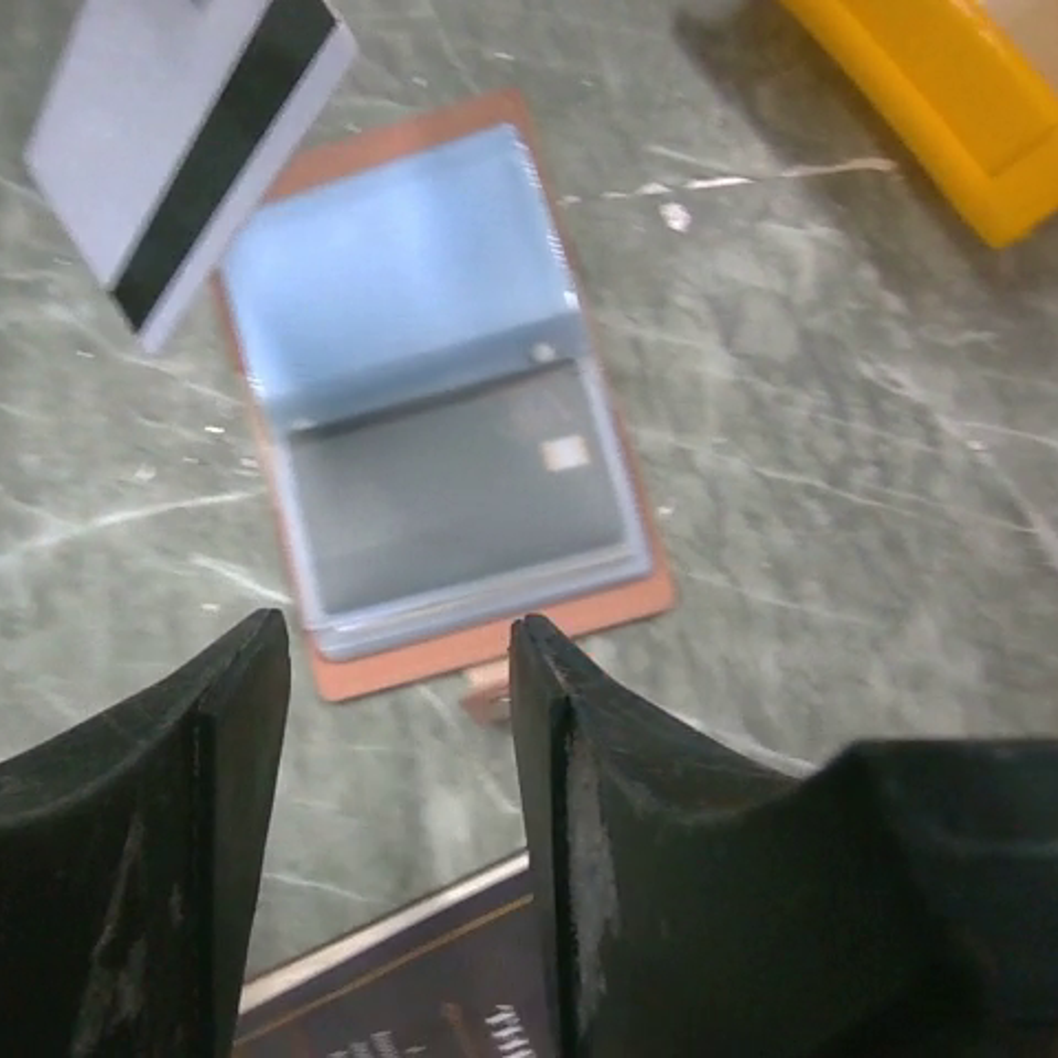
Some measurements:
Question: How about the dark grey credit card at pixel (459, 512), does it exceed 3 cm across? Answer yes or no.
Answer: Yes

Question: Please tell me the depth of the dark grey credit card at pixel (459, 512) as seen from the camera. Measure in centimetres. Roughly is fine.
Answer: 24 cm

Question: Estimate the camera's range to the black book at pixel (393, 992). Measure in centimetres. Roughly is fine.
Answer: 23 cm

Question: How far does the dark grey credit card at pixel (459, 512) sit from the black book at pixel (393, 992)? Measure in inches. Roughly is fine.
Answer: 5 in

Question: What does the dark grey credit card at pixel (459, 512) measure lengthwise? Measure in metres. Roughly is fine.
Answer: 0.08 m

